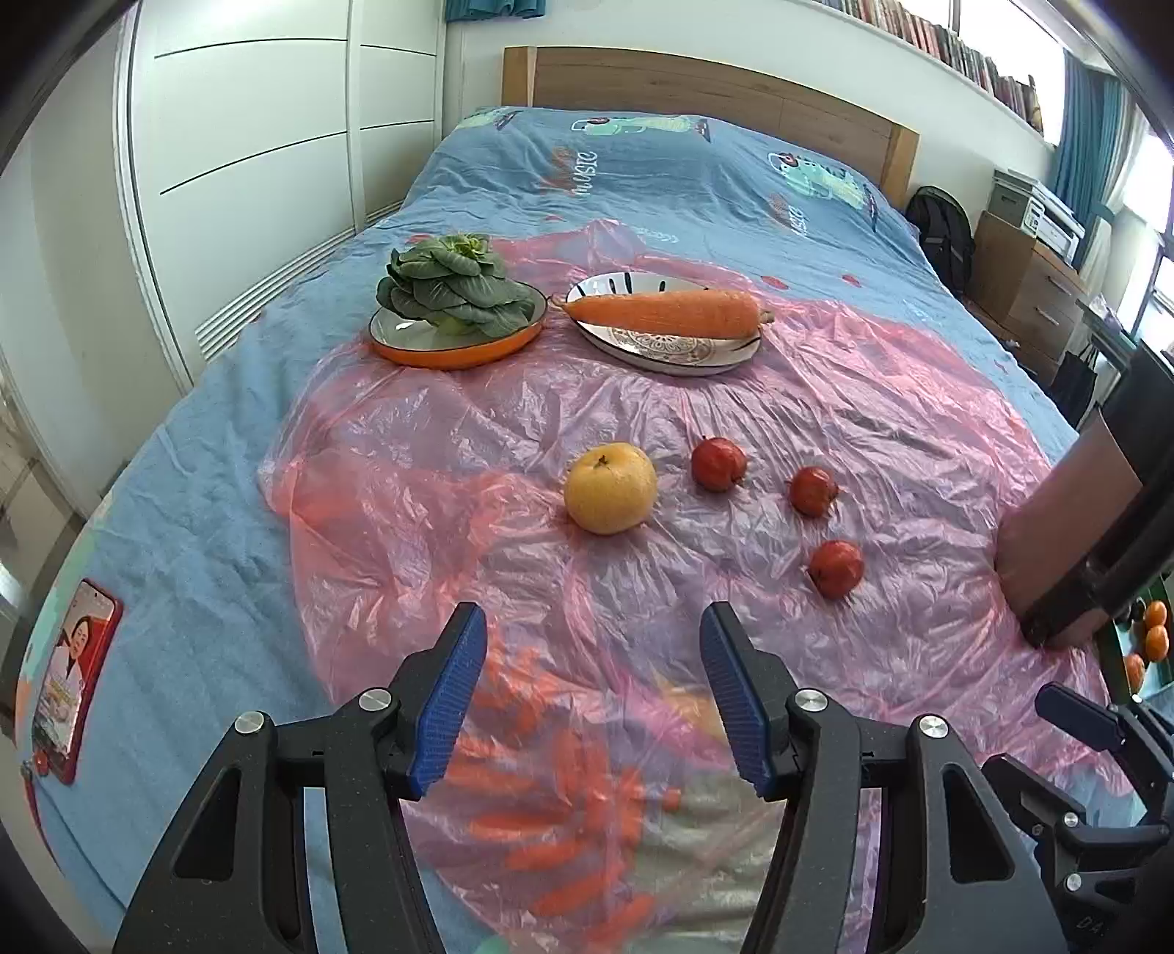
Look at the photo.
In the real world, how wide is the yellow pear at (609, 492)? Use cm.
5.2 cm
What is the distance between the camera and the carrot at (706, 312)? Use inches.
14.8 in
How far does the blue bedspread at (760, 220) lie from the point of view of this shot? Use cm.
83.1 cm
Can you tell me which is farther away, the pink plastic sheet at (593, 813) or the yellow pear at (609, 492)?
the yellow pear
